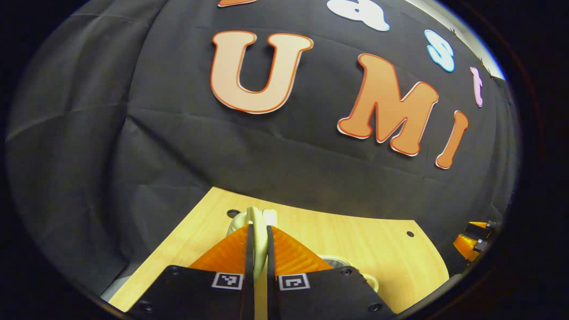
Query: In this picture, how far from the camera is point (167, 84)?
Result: Around 44.5 cm.
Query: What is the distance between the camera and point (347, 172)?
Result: Around 60.6 cm.
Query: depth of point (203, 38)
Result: Around 39.4 cm.
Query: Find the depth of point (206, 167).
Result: Around 63.2 cm.
